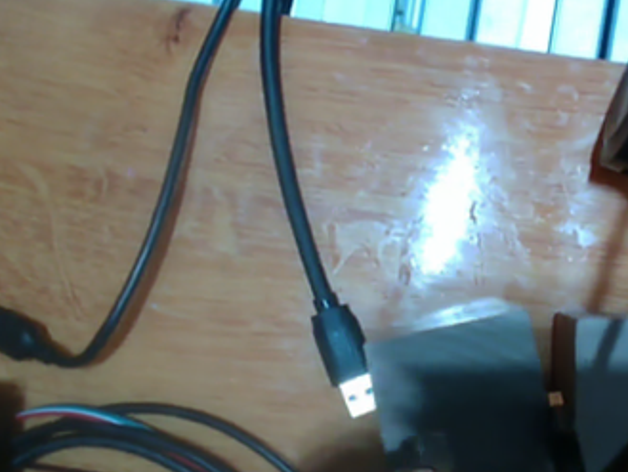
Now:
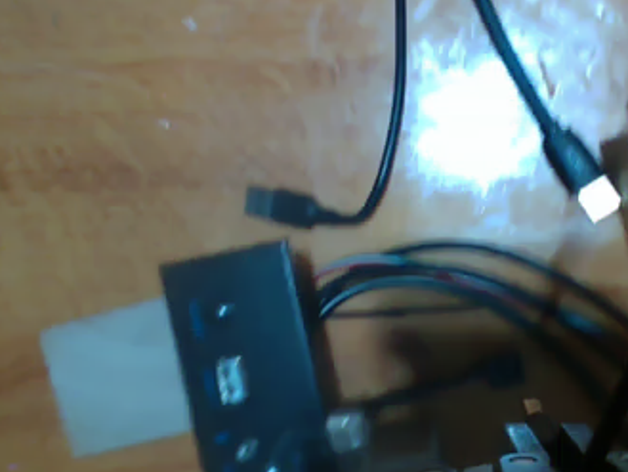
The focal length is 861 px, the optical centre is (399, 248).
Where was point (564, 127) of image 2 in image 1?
[342, 302]
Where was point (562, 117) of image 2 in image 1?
[342, 292]
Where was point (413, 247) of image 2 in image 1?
[142, 405]
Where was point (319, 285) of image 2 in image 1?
[24, 428]
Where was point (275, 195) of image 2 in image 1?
out of view
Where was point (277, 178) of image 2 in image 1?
[8, 293]
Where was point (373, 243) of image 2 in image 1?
[99, 390]
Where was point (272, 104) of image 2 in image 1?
[22, 208]
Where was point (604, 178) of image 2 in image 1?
[367, 373]
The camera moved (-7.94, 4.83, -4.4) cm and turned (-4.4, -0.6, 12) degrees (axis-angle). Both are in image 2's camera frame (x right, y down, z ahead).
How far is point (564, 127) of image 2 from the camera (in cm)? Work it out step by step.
Match in image 1: (342, 302)
Lens distortion: small
With the camera's turn undone = (342, 302) rotated by (4.4, 0.6, -12) degrees = (357, 246)
Parallax in x = 357 - 564 = -207 px
Pixels from centre = 357 - 399 = -42 px
Depth = (focal length * move right - pixels from centre * move ahead) / parallax = (861 * (-7.94) - (-42) * (-4.4)) / (-207) = (-6836.34 - 184.8) / (-207) = -7021.14 / (-207) = 33.9 cm
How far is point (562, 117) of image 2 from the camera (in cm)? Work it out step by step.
Match in image 1: (342, 292)
Lens distortion: small
With the camera's turn undone = (342, 292) rotated by (4.4, 0.6, -12) degrees = (355, 236)
Parallax in x = 355 - 562 = -207 px
Pixels from centre = 355 - 399 = -44 px
Depth = (focal length * move right - pixels from centre * move ahead) / parallax = (861 * (-7.94) - (-44) * (-4.4)) / (-207) = (-6836.34 - 193.6) / (-207) = -7029.94 / (-207) = 34.0 cm
